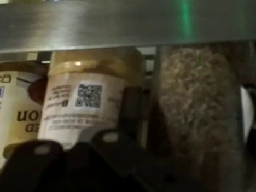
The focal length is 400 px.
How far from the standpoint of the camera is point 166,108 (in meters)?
0.148

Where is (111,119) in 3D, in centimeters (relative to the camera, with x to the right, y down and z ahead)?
(-0.6, 0.9, 15.8)

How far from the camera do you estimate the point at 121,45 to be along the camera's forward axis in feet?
0.500

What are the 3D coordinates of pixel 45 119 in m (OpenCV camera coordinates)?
(-0.033, 0.009, 0.164)

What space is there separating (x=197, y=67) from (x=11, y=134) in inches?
3.65

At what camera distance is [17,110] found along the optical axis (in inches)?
7.55

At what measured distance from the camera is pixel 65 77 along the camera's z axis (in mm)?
166

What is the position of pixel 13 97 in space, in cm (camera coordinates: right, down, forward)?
(-5.3, 0.0, 19.4)

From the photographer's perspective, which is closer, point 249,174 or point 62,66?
point 249,174

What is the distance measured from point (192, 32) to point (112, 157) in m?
0.061

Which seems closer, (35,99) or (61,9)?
(61,9)

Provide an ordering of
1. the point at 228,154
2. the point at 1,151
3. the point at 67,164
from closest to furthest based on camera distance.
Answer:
the point at 67,164
the point at 228,154
the point at 1,151

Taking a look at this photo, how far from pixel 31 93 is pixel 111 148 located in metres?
0.092

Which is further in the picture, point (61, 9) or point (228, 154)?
point (61, 9)

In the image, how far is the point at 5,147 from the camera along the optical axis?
0.186 meters

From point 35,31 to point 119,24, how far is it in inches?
1.36

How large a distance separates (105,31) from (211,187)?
0.070m

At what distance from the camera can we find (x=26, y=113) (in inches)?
7.58

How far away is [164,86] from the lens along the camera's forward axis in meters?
0.151

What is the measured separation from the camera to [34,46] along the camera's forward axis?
16.2 centimetres

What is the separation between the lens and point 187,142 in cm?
14.0

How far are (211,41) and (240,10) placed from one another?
16 millimetres

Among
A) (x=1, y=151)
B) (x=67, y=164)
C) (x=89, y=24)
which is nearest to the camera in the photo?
(x=67, y=164)
